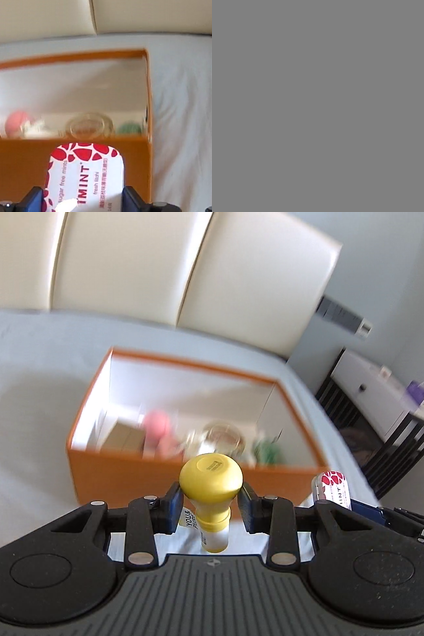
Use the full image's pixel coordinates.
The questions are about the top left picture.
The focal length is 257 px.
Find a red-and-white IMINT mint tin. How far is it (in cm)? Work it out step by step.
Pixel: (86, 188)
Endpoints: (44, 187), (122, 193)
Span in pixels = √((122 - 44)² + (193 - 187)²) = 78 px
True span ≈ 4.1 cm
Distance from the camera = focal length · true span / span in pixels = 257 · 4.1 / 78 = 13.5 cm
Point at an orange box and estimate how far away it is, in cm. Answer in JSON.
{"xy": [6, 171], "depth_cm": 24.7}
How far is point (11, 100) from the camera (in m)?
0.455
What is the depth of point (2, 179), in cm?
25.8
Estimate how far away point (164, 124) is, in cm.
38.2
